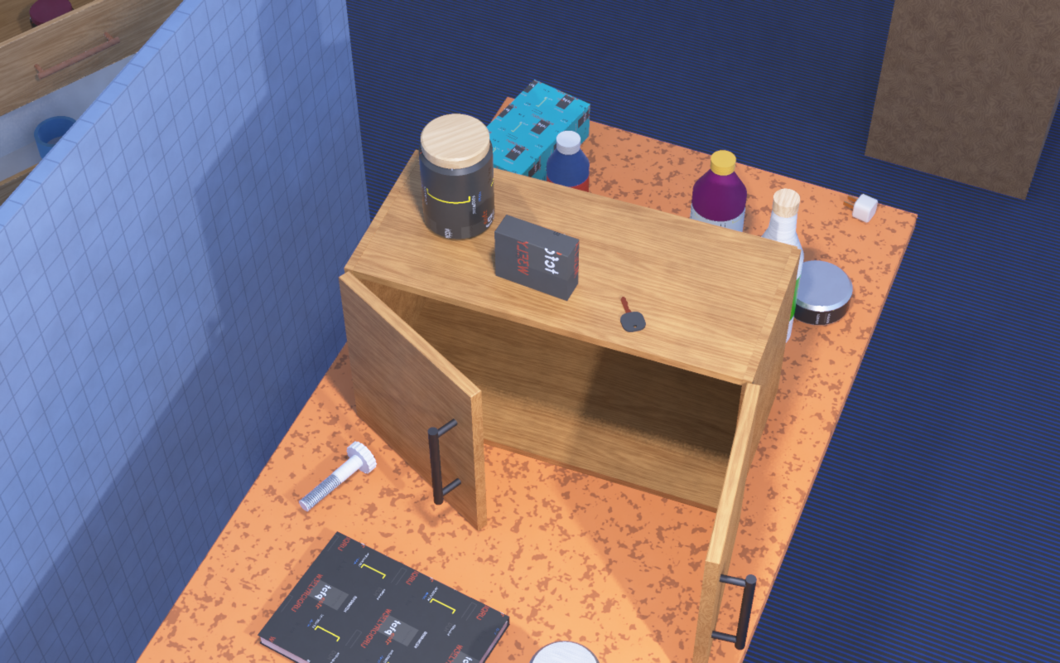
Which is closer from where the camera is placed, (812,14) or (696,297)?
(696,297)

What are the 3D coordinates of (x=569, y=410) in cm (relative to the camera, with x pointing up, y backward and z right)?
(-9.4, -201.4, 4.7)

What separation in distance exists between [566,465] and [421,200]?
34.8cm

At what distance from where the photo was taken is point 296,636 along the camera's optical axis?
180.8 cm

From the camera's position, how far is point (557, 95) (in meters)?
2.30

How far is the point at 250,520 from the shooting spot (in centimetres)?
192.8

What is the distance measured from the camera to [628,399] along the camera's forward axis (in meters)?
2.02

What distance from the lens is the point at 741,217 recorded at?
209.2cm

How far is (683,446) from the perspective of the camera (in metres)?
1.98

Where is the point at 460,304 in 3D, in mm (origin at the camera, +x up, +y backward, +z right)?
(29, -1819, -75)

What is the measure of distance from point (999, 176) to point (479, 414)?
6.832 feet

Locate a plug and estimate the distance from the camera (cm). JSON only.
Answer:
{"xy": [862, 207], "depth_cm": 220.9}

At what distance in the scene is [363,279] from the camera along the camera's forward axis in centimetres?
188.6

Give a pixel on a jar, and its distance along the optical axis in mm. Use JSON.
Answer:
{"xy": [457, 176], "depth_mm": 1792}

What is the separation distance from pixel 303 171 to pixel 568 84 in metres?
1.45

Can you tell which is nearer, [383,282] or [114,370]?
[383,282]

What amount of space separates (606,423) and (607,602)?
23.9 centimetres

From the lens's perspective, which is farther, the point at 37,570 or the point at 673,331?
the point at 37,570

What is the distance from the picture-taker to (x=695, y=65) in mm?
3833
